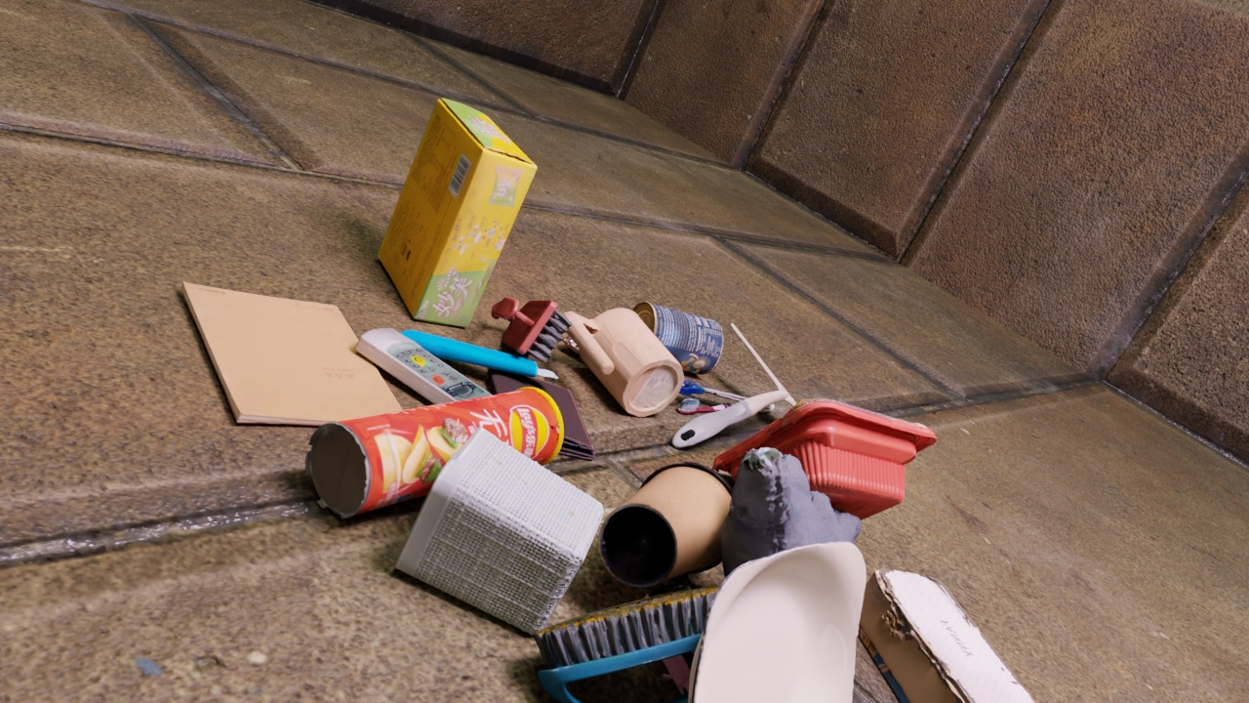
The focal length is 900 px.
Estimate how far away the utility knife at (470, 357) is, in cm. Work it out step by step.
Edge pixels: (407, 338), (556, 375)
True size parallel to the image plane ≈ 15.6 cm
Size in pixels = √((556 − 407)² + (375 − 338)²) = 154 px
Depth = focal length × true size ÷ size in pixels = 900 × 15.6 ÷ 154 = 91.2 cm
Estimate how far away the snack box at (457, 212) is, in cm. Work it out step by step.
Edge pixels: (494, 121), (411, 315)
True size parallel to the image plane ≈ 23.7 cm
Size in pixels = √((494 − 411)² + (315 − 121)²) = 211 px
Depth = focal length × true size ÷ size in pixels = 900 × 23.7 ÷ 211 = 101.1 cm
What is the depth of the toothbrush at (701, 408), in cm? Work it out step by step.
Edge pixels: (678, 407), (772, 407)
True size parallel to the image plane ≈ 11.7 cm
Size in pixels = 772 − 678 = 94 px
Depth = focal length × true size ÷ size in pixels = 900 × 11.7 ÷ 94 = 112.0 cm
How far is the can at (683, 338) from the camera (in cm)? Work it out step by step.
Edge pixels: (646, 301), (705, 373)
True size parallel to the image plane ≈ 12.0 cm
Size in pixels = √((705 − 646)² + (373 − 301)²) = 93 px
Depth = focal length × true size ÷ size in pixels = 900 × 12.0 ÷ 93 = 116.1 cm
